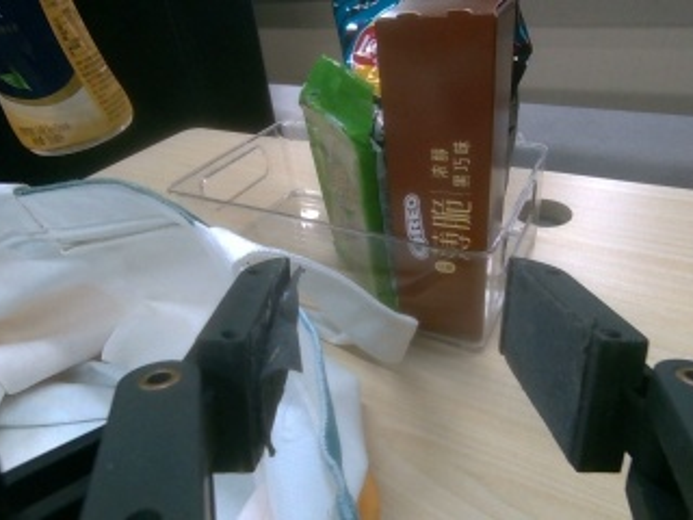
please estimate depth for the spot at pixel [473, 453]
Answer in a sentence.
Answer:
Relative to the camera, the spot at pixel [473, 453] sits at a depth of 245 millimeters.
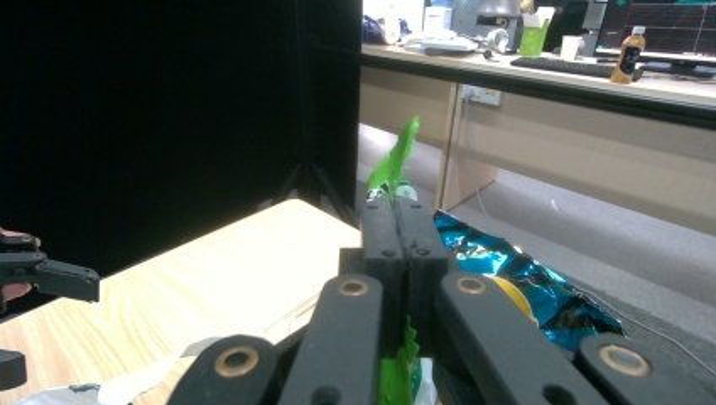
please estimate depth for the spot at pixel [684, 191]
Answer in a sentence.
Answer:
Relative to the camera, the spot at pixel [684, 191] sits at a depth of 1172 millimeters.
